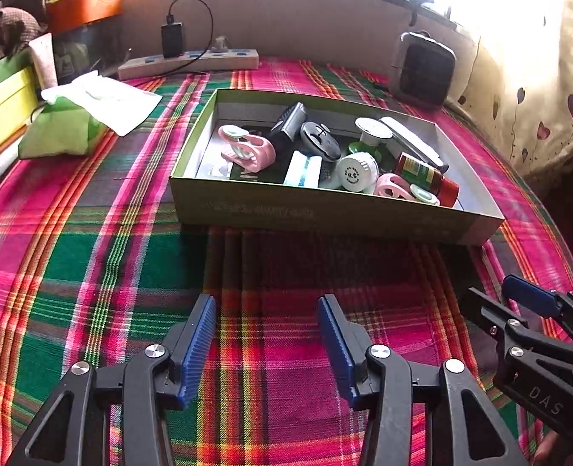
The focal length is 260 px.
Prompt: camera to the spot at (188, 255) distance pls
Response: 14.2 centimeters

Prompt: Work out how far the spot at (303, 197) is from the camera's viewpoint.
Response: 13.9 centimeters

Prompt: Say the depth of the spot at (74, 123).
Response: 16.5 centimeters

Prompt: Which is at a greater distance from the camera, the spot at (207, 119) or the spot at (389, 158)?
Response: The spot at (389, 158)

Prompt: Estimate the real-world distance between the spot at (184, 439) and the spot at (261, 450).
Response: 3.4 centimeters

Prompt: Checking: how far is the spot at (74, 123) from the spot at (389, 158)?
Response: 30.5 centimeters

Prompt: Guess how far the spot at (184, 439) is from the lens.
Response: 8.1 centimeters

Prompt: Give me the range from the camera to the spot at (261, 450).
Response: 8.4 centimeters

